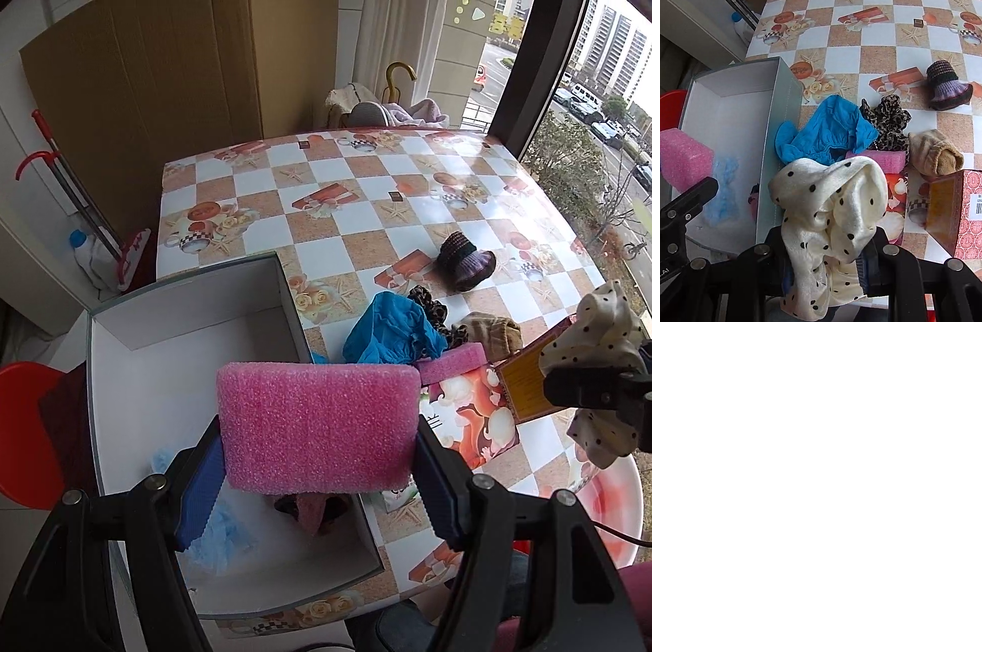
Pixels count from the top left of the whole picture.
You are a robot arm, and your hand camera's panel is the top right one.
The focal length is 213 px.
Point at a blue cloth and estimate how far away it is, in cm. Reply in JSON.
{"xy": [825, 129], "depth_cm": 27.9}
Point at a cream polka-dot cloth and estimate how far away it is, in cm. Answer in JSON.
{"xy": [832, 195], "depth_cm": 9.2}
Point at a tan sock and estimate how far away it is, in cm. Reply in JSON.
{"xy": [934, 153], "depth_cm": 24.3}
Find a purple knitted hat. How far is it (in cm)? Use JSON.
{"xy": [944, 86], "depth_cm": 26.6}
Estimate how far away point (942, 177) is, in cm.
21.9
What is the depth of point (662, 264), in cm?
8.4
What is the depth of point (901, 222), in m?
0.233
